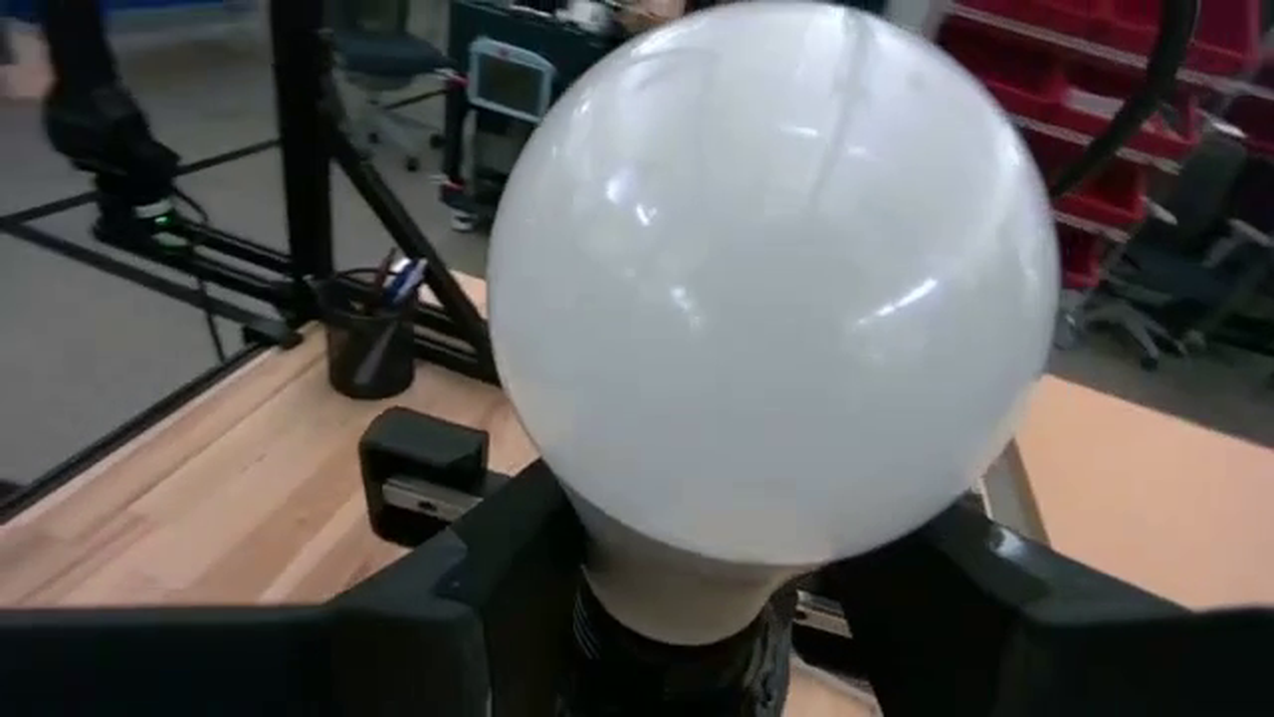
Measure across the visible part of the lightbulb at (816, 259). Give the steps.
Physical size ~ 6.0 cm
Endpoints: (526, 425), (1020, 143)
Size in the image = sqrt((1020 - 526)**2 + (425 - 143)**2) = 569 px
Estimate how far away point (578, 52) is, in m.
2.18
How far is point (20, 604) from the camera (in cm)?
40.5
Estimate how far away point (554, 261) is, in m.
0.07
